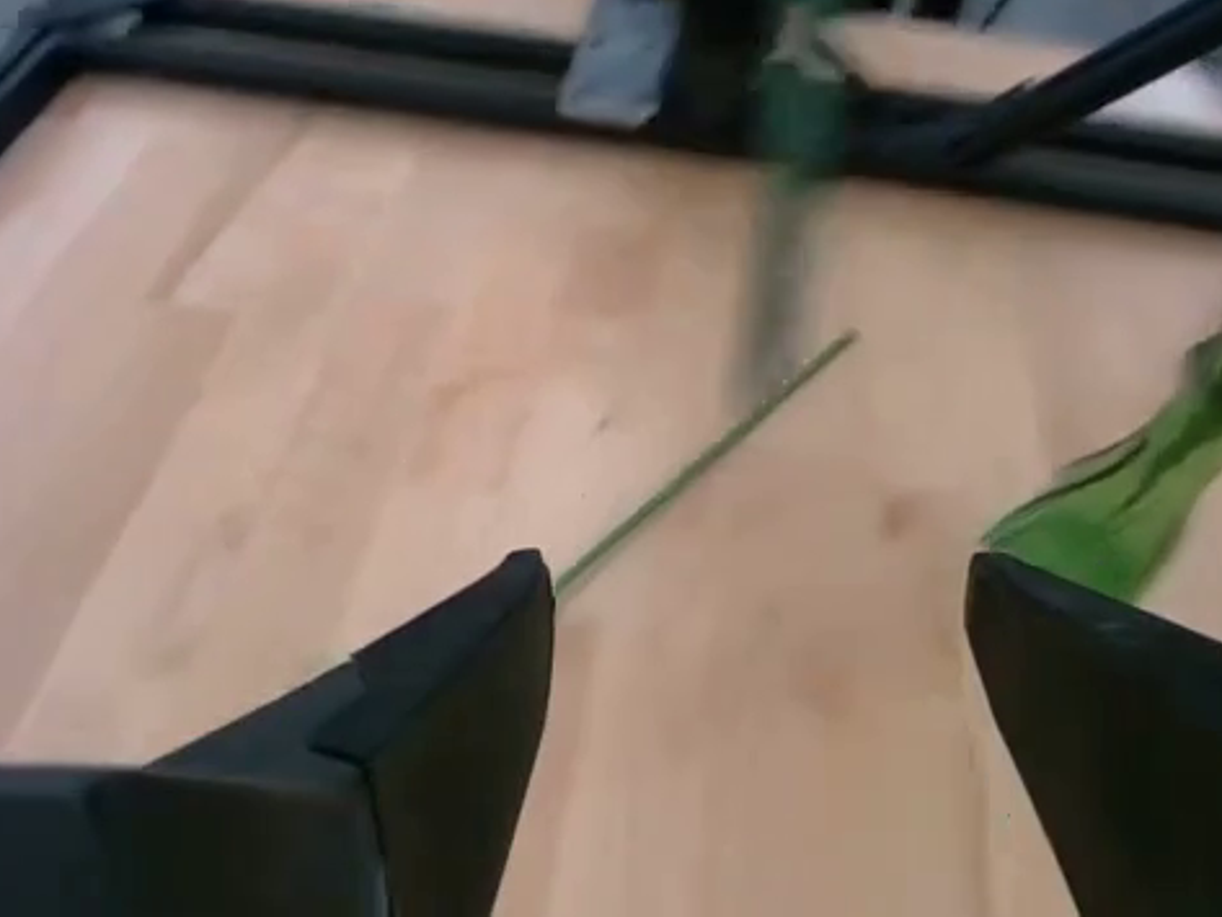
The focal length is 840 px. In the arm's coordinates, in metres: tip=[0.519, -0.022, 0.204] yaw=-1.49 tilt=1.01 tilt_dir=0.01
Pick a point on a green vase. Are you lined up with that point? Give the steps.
Green vase: pixel (1096, 530)
Going straight down, the gripper lands at: (656, 899)
Gap right in the picture: about 0.156 m
Gap up in the picture: about 0.115 m
Picture right, in the arm's axes = (cos(yaw), sin(yaw)) = (cos(-1.49), sin(-1.49)) = (0.081, -0.997)
Picture up, in the arm's axes = (-sin(yaw), cos(yaw)) = (0.997, 0.081)
Move = gap right * picture right + gap up * picture up = 0.156 * (0.081, -0.997) + 0.115 * (0.997, 0.081) = (0.127, -0.146) m
Target = tip + move = (0.519, -0.022) + (0.127, -0.146) = (0.646, -0.168) m
Distance to move = sqrt(0.127^2 + (-0.146)^2) = 0.194 m
Lined up (within 0.02 m)? 0.194 >= 0.02, so no
